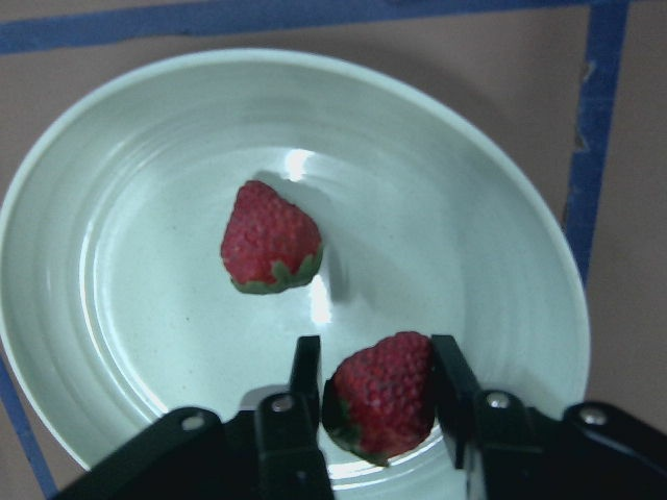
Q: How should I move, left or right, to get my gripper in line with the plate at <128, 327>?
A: Left.
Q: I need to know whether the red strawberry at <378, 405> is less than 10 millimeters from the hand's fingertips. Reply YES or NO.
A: NO.
